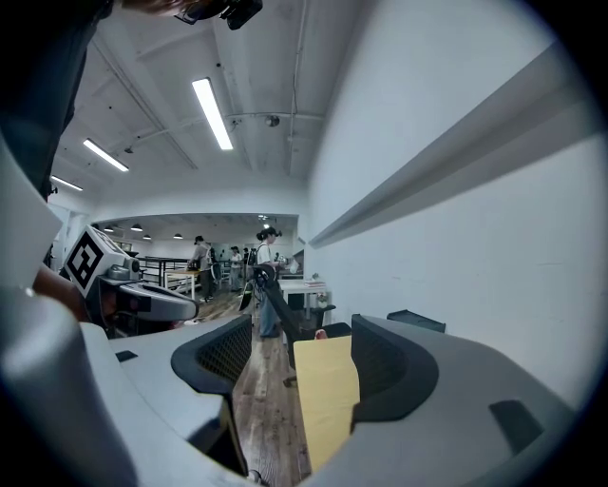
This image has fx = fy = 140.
Prompt: How far is the spot at [346, 211] from me, looking through this camera?
Response: About 3.6 feet

Prompt: How far is the spot at [287, 182] from me, looking through this camera?
Response: About 9.6 feet

Prompt: How far is the spot at [420, 138] from me, looking through this camera?
Response: About 1.3 feet

